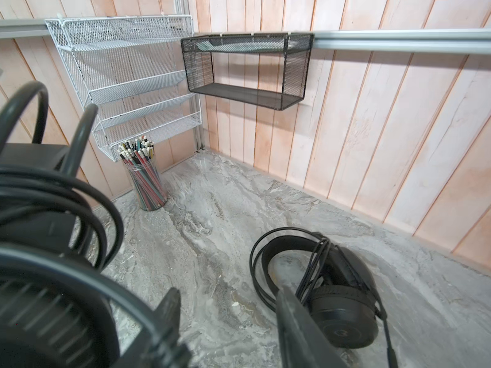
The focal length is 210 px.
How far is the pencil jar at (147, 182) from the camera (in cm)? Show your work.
Real size ≈ 7.3 cm
Edges: (134, 187), (160, 179)
Apparent size = √((160 - 134)² + (187 - 179)²) = 27 px
Depth = focal length · real size / apparent size = 210 · 7.3 / 27 = 56.8 cm
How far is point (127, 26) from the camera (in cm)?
51.5
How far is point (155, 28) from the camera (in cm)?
56.1
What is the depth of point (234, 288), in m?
0.418
